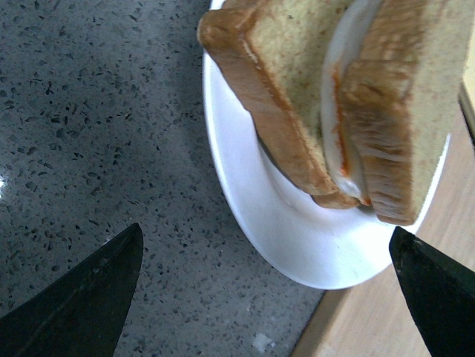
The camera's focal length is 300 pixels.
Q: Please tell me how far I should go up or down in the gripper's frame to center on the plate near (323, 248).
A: It's 0.045 m down in the gripper's frame.
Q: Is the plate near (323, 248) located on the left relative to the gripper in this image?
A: no
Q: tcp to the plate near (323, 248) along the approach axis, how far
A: 0.043 m in the pointing direction.
